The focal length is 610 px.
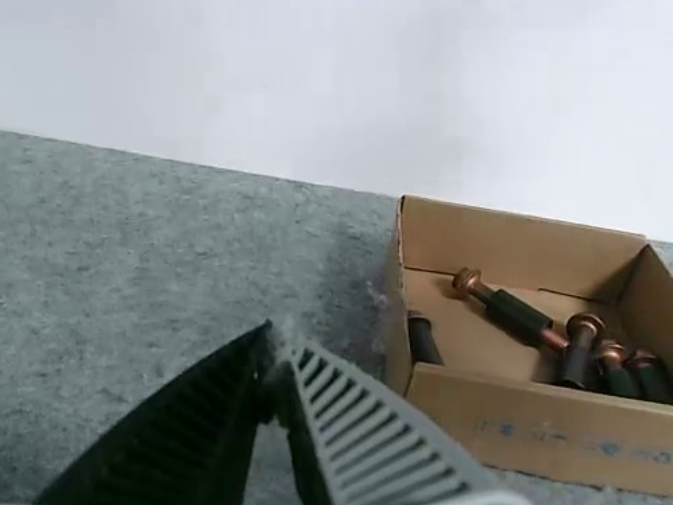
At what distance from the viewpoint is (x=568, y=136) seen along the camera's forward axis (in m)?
0.452

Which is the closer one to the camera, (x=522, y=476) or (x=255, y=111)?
(x=522, y=476)

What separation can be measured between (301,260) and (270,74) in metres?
0.146

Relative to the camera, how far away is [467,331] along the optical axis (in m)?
0.348

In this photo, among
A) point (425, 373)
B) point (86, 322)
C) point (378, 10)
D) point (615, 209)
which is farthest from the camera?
point (615, 209)

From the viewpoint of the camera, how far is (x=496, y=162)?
0.466 meters

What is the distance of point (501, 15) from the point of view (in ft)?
1.339

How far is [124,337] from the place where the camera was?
0.972 ft

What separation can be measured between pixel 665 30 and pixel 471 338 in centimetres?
25.0

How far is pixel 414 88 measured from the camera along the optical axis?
0.436 meters

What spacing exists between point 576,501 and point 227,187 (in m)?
0.293

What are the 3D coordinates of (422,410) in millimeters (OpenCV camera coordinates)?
(36, 66, 258)

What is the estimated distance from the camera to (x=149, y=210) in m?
0.395

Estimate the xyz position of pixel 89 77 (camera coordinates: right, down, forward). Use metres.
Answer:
(-0.180, -0.128, 0.437)

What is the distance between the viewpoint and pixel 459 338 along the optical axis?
1.116ft

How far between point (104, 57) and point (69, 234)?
147 millimetres

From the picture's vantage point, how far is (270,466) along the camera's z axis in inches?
9.84

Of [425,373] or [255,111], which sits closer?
[425,373]

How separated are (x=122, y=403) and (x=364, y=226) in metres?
0.215

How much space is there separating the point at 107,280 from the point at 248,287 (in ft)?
0.254

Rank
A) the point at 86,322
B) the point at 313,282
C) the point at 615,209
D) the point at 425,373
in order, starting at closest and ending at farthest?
the point at 425,373 → the point at 86,322 → the point at 313,282 → the point at 615,209

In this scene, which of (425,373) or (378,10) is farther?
(378,10)

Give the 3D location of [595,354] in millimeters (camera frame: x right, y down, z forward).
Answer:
(140, 55, 337)
